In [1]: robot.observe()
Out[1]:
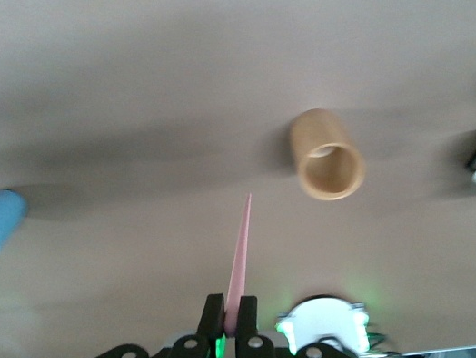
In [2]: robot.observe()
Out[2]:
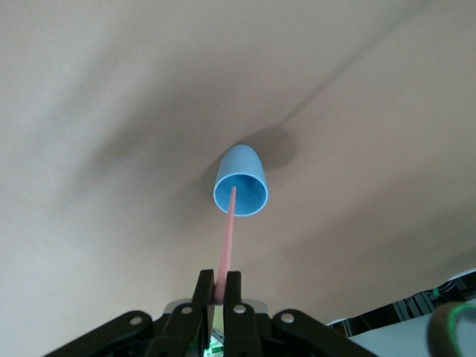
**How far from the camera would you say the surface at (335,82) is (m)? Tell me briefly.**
About 0.415 m from the camera.

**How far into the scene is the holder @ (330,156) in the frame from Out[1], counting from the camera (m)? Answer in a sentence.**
I'd estimate 0.530 m.

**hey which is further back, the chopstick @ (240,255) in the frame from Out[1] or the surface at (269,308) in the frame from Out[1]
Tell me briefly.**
the surface at (269,308) in the frame from Out[1]

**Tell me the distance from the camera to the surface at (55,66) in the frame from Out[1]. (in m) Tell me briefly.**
Roughly 0.501 m from the viewpoint.

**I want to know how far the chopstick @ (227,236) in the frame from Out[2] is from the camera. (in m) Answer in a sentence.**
It's about 0.221 m away.

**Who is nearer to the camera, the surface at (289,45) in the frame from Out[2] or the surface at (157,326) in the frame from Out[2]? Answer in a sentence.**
That would be the surface at (157,326) in the frame from Out[2].

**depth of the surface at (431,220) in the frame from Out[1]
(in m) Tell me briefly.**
Maybe 0.622 m.

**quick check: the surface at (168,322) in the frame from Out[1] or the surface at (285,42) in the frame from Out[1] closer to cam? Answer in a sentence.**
The surface at (285,42) in the frame from Out[1] is closest.

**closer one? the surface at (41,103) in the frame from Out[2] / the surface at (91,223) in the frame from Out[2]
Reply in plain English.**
The surface at (41,103) in the frame from Out[2], it seems.

